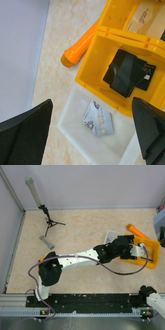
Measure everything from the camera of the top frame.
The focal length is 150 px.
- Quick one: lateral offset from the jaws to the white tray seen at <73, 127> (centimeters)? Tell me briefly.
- Looks like 5.0 centimeters left.
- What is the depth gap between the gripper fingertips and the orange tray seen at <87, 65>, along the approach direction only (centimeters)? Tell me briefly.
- The orange tray seen at <87, 65> is 15.8 centimeters ahead.
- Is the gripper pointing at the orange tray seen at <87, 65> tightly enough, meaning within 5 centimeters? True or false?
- false
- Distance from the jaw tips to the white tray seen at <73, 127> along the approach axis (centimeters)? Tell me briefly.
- Estimated 6.8 centimeters.
